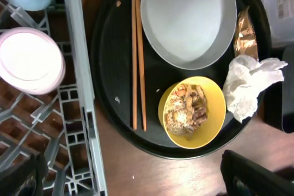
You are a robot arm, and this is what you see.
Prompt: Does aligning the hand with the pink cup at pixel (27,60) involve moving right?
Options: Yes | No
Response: No

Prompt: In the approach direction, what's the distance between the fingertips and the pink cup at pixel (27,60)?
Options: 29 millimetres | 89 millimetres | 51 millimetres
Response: 89 millimetres

